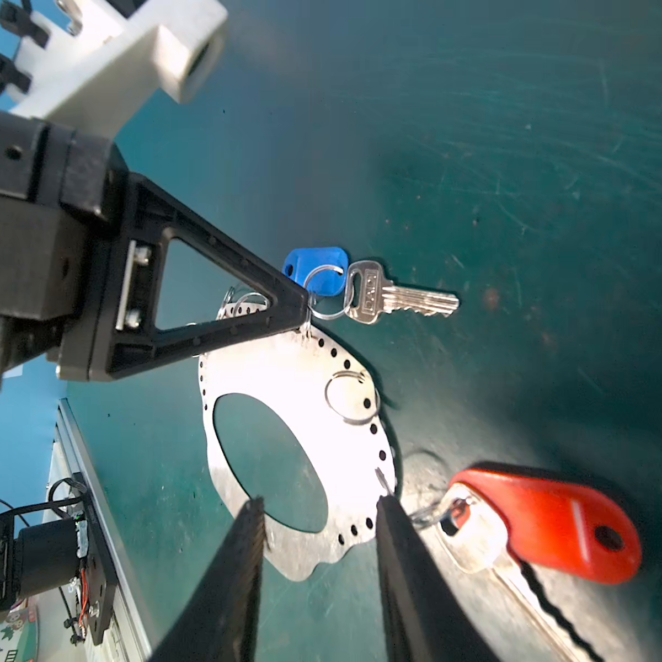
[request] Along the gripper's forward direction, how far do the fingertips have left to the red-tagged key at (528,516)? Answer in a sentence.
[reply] In the gripper's forward direction, the gap from the tips to the red-tagged key at (528,516) measures 0.007 metres.
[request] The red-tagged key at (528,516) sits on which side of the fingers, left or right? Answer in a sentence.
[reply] Relative to the gripper, the red-tagged key at (528,516) is on the right.
